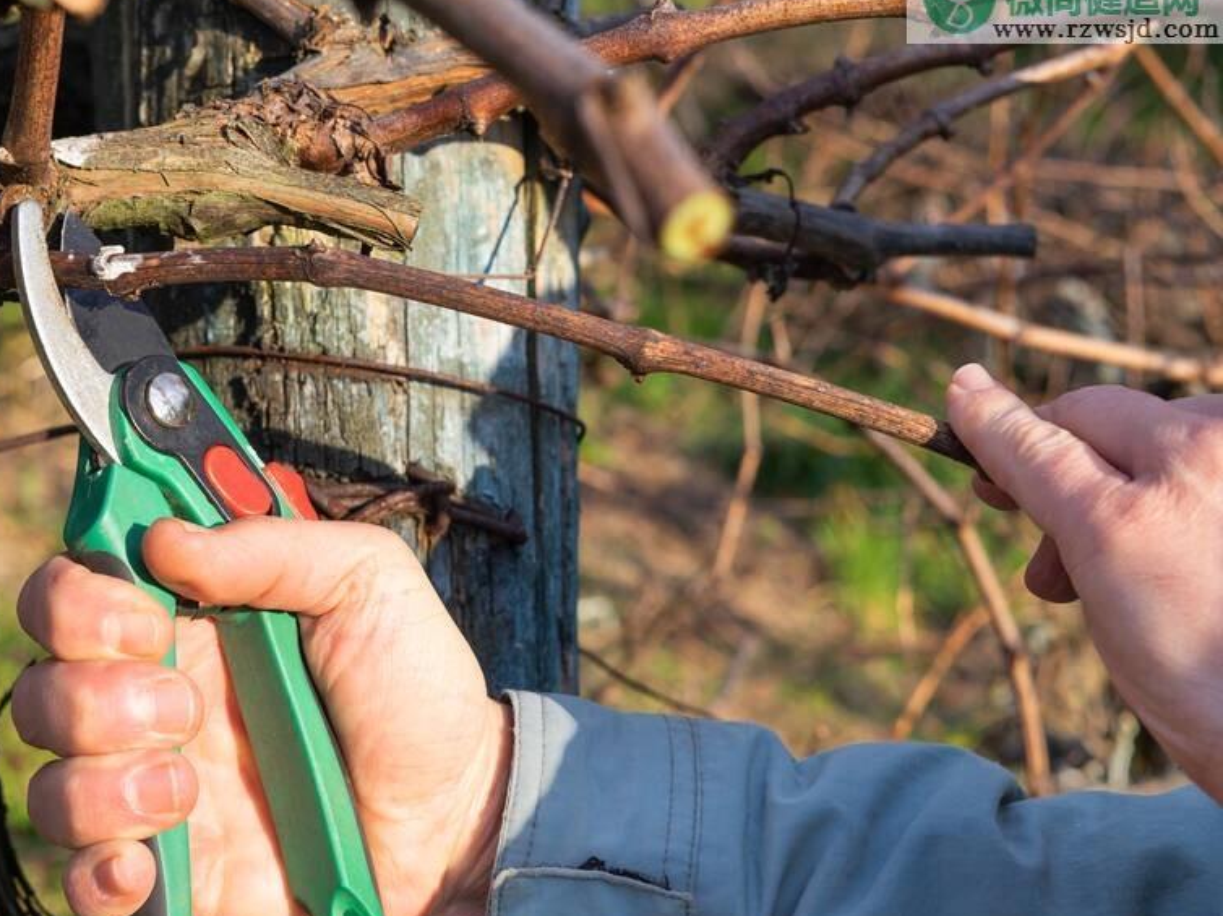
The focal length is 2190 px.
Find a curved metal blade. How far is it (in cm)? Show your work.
Position in the image: (60, 331)
Edges: (15, 209), (107, 458)
Size in the image = √((107 - 15)² + (458 - 209)²) = 265 px
Actual size ≈ 6.6 cm
Distance from the camera = focal length × actual size / size in the image = 2190 × 6.6 / 265 = 54.5 cm
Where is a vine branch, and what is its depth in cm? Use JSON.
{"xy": [510, 312], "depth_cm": 55.0}
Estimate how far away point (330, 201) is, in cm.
55.5
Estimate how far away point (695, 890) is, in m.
0.597
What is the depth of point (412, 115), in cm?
61.0
